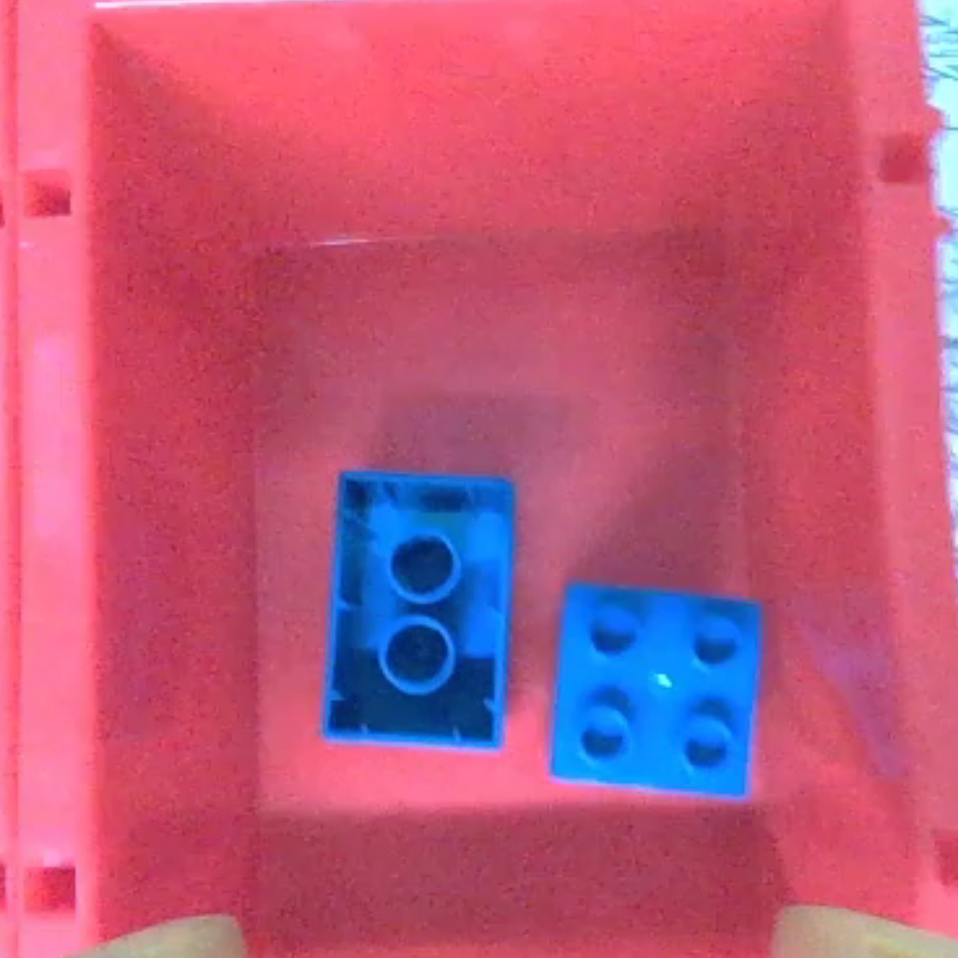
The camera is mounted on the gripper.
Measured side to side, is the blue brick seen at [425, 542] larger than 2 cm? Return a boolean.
True
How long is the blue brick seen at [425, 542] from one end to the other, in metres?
Best guess, 0.047 m.
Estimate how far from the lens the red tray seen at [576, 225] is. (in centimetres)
Estimated at 20.2 cm.
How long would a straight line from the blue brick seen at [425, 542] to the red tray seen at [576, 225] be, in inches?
Somewhere around 2.9 in.
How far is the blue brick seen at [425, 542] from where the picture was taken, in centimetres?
I'd estimate 18.2 cm.
